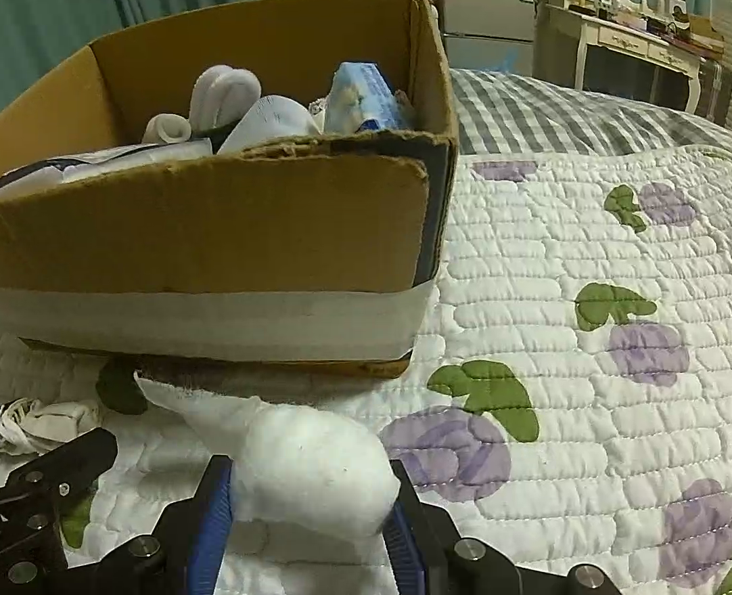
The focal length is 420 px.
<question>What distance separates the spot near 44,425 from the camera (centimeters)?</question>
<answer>12.8</answer>
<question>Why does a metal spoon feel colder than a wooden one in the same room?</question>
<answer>Metal conducts heat away from your hand faster than wood does.</answer>
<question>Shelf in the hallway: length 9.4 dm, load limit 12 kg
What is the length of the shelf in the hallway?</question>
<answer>9.4 dm</answer>
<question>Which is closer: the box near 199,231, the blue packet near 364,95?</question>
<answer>box</answer>
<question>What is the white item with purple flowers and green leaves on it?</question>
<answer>It is a quilted bed cover.</answer>
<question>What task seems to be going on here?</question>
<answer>A gripper seems to be moving a soft white bundle into or out of a cardboard box.</answer>
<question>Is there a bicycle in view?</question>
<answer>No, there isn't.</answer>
